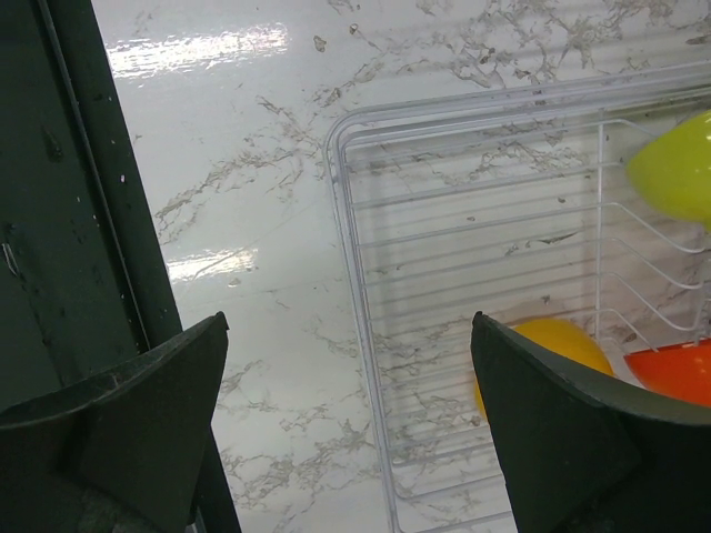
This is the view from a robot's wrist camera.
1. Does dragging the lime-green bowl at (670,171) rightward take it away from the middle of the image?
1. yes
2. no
1
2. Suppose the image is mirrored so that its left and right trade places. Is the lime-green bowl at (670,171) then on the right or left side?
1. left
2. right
1
